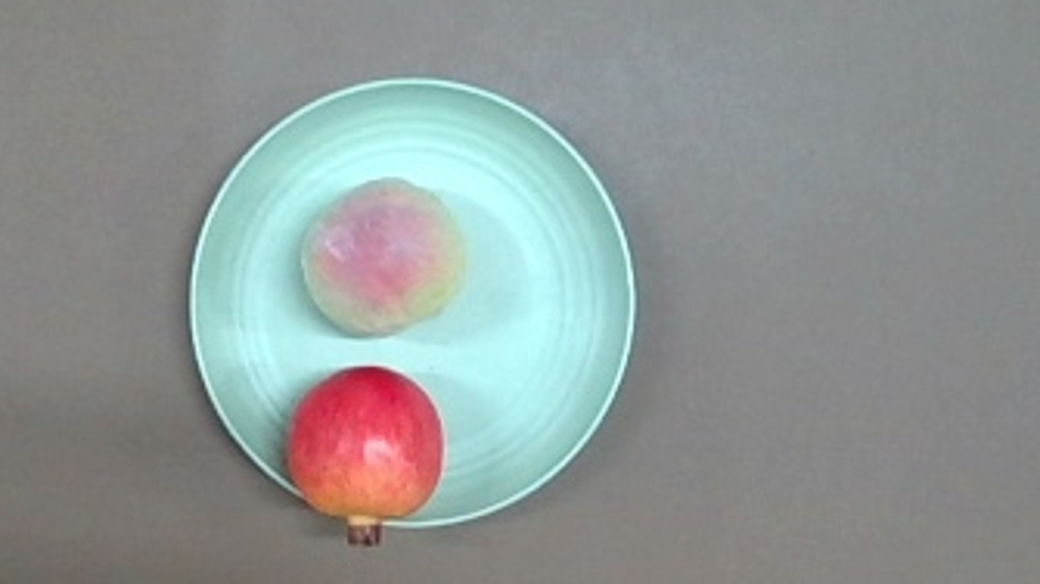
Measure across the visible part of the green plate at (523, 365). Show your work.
Real size ≈ 22.4 cm
Edges: (202, 229), (621, 369)
Size in pixels = √((621 - 202)² + (369 - 229)²) = 442 px
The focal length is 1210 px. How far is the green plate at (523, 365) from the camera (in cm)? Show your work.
Depth = focal length · real size / size in pixels = 1210 · 22.4 / 442 = 61.3 cm
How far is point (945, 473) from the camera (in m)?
0.660
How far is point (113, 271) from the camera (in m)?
0.619
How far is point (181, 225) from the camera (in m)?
0.616
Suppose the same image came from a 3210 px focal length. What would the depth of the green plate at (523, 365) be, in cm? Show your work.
Depth = focal length · real size / size in pixels = 3210 · 22.4 / 442 = 162.7 cm
